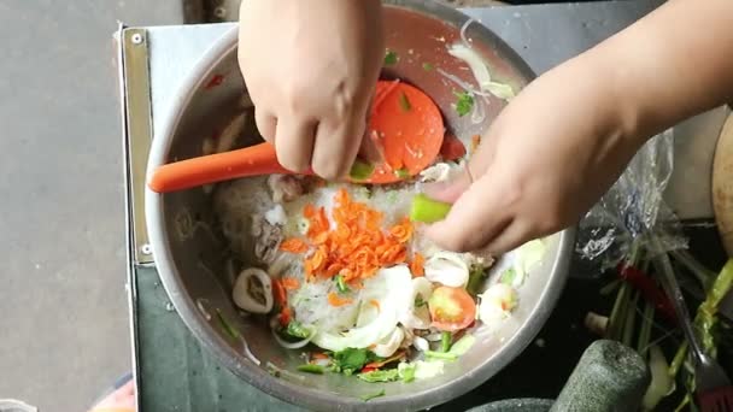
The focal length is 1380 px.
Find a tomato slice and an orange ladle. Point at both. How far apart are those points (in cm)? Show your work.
Tomato slice: at (451, 309), depth: about 97.9 cm
Orange ladle: at (386, 127), depth: about 100.1 cm
Offset across the image: about 13.8 cm
Depth offset = 100.1 - 97.9 = 2.2 cm
Distance = sqrt(offset across the image^2 + depth offset^2) = sqrt(13.8^2 + 2.2^2) = 14.0 cm
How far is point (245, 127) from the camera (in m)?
1.002
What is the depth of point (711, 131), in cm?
105.2
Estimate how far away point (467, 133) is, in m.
1.023
